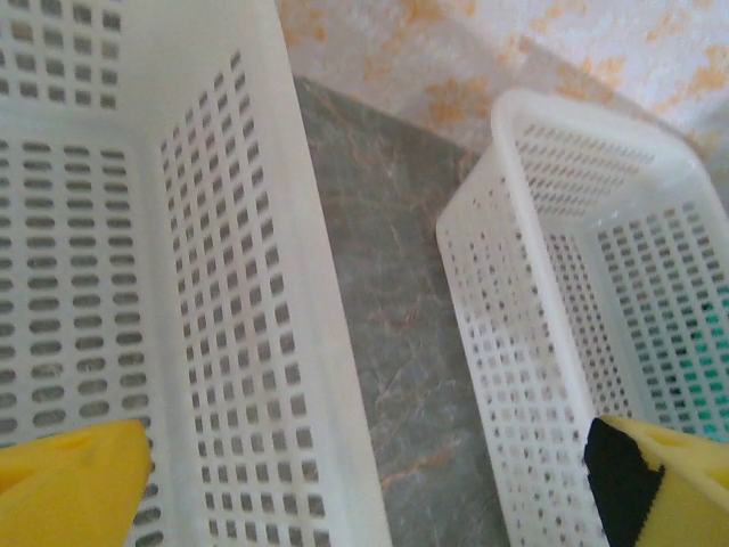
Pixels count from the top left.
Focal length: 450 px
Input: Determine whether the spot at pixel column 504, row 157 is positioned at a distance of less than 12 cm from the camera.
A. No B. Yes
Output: A.
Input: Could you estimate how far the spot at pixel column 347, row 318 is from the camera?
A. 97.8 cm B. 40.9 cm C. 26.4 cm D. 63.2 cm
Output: C.
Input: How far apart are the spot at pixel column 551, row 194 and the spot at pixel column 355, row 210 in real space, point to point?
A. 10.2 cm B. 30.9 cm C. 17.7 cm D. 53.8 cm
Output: C.
